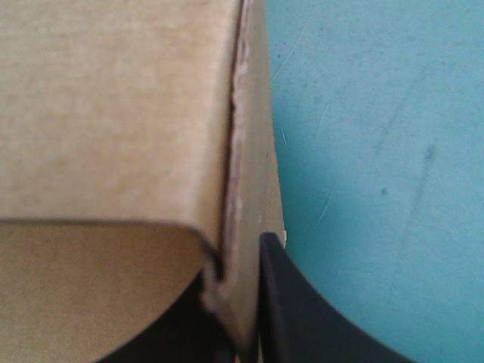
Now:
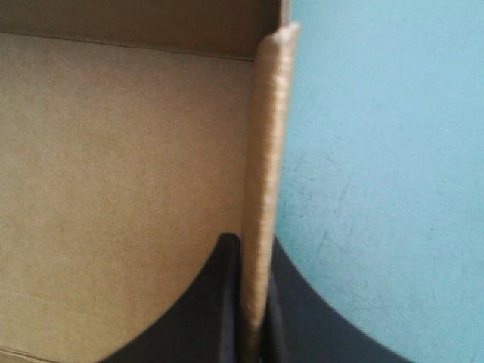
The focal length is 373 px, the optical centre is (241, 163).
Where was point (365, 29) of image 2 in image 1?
out of view
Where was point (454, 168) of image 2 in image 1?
out of view
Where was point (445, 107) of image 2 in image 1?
out of view
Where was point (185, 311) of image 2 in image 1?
on the gripper
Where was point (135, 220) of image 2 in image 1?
out of view
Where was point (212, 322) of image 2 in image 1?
on the gripper
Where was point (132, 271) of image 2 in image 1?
out of view
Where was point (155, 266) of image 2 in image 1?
out of view
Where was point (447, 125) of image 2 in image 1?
out of view
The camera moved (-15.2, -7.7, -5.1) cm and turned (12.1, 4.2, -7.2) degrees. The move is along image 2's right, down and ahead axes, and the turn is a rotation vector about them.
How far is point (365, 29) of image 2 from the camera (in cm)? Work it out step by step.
Same point in image 1: out of view, so can't triangulate
Estimated depth ≈ 36.5 cm
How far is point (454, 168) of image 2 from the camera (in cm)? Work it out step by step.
Same point in image 1: out of view, so can't triangulate
Estimated depth ≈ 32.7 cm
